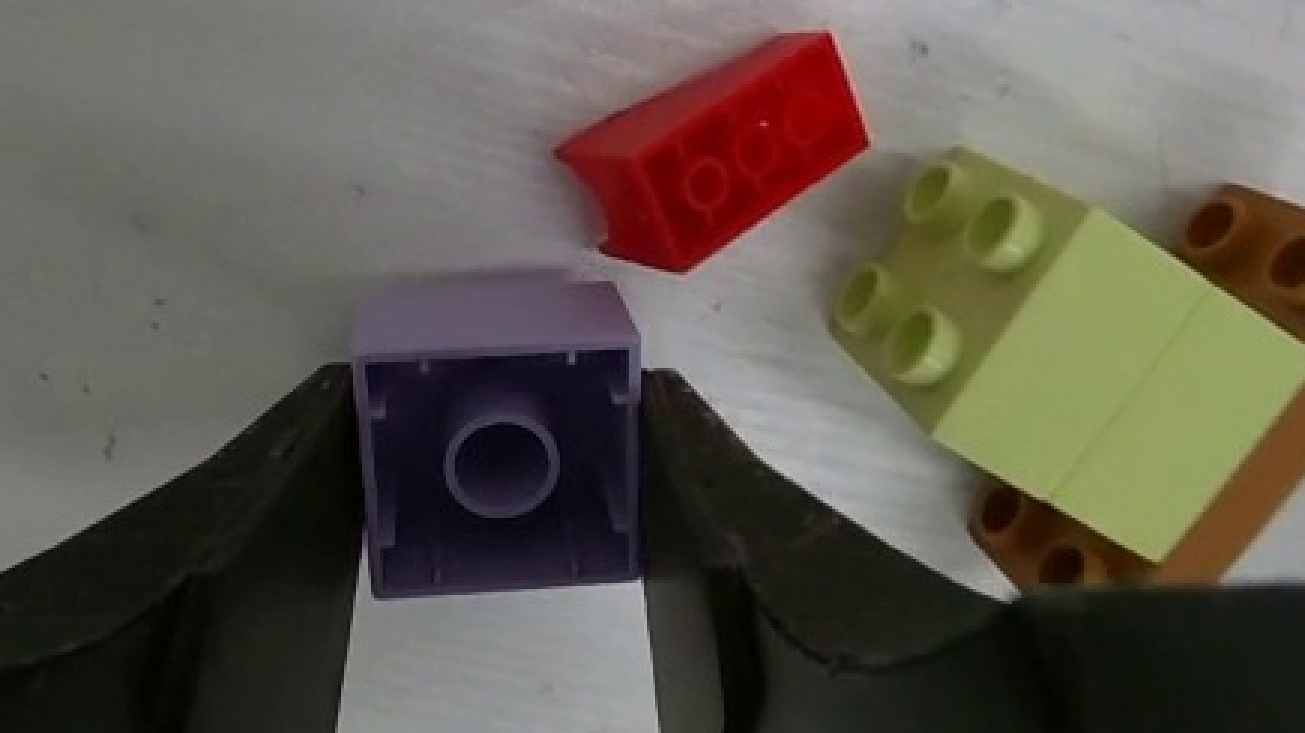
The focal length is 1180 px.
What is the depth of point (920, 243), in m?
0.150
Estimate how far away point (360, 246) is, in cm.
14.8
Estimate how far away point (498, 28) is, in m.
0.142
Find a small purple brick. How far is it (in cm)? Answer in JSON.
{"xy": [495, 384], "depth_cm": 13.6}
